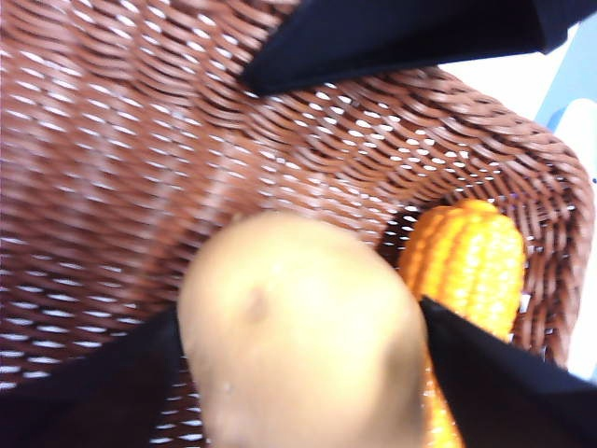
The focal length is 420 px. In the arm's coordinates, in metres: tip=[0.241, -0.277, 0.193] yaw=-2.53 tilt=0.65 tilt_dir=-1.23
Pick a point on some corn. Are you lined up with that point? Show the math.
Corn: pixel (471, 262)
Spot straight below the gripper: (305, 310)
Offset right in the picture ≈ 0.081 m
Offset up in the picture ≈ 0.023 m
Picture right, in the arm's axes = (cos(yaw), sin(yaw)) = (cos(-2.53), sin(-2.53)) = (-0.819, -0.574)
Picture up, in the arm's axes = (-sin(yaw), cos(yaw)) = (0.574, -0.819)
Move = offset right × picture right + offset up × picture up = 0.081 × (-0.819, -0.574) + 0.023 × (0.574, -0.819) = (-0.053, -0.065) m
New position = tip + move = (0.241, -0.277) + (-0.053, -0.065) = (0.188, -0.342) m
Distance to move = √((-0.053)² + (-0.065)²) = 0.084 m
Lined up (within 0.02 m)? 0.084 ≥ 0.02, so no
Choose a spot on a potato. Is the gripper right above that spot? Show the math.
Potato: pixel (303, 337)
Spot straight below the gripper: (305, 310)
Offset right in the picture ≈ -0.009 m
Offset up in the picture ≈ -0.009 m
Picture right, in the arm's axes = (cos(yaw), sin(yaw)) = (cos(-2.53), sin(-2.53)) = (-0.819, -0.574)
Picture up, in the arm's axes = (-sin(yaw), cos(yaw)) = (0.574, -0.819)
Move = offset right × picture right + offset up × picture up = -0.009 × (-0.819, -0.574) + (-0.009) × (0.574, -0.819) = (0.002, 0.013) m
New position = tip + move = (0.241, -0.277) + (0.002, 0.013) = (0.243, -0.264) m
Distance to move = √(0.002² + 0.013²) = 0.013 m
Lined up (within 0.02 m)? 0.013 < 0.02, so yes
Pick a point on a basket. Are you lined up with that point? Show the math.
Basket: pixel (113, 187)
Spot straight below the gripper: (305, 310)
Offset right in the picture ≈ -0.069 m
Offset up in the picture ≈ 0.048 m
Picture right, in the arm's axes = (cos(yaw), sin(yaw)) = (cos(-2.53), sin(-2.53)) = (-0.819, -0.574)
Picture up, in the arm's axes = (-sin(yaw), cos(yaw)) = (0.574, -0.819)
Move = offset right × picture right + offset up × picture up = -0.069 × (-0.819, -0.574) + 0.048 × (0.574, -0.819) = (0.084, 0.000) m
New position = tip + move = (0.241, -0.277) + (0.084, 0.000) = (0.325, -0.277) m
Distance to move = √(0.084² + 0.000²) = 0.084 m
Lined up (within 0.02 m)? 0.084 ≥ 0.02, so no
